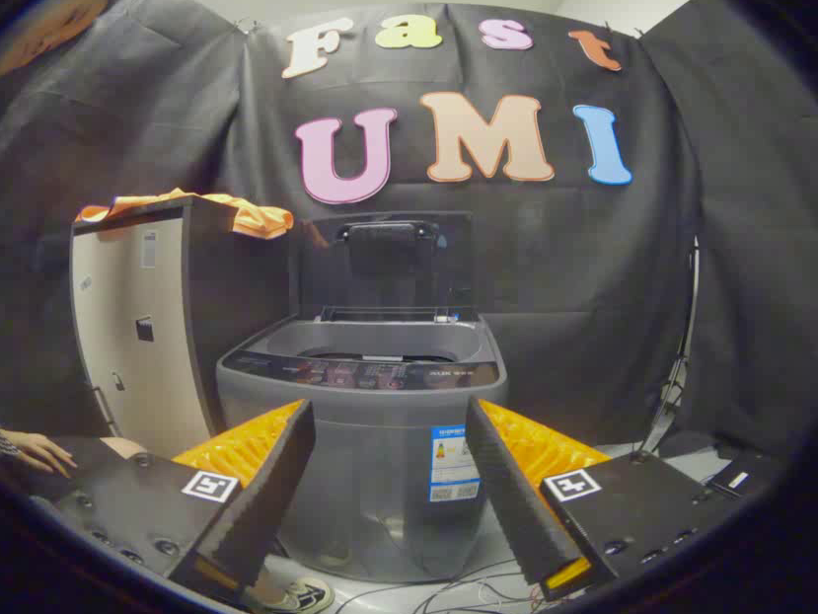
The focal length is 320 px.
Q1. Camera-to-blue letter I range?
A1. 70.2 centimeters

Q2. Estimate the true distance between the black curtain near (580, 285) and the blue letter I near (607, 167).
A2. 38.5 centimeters

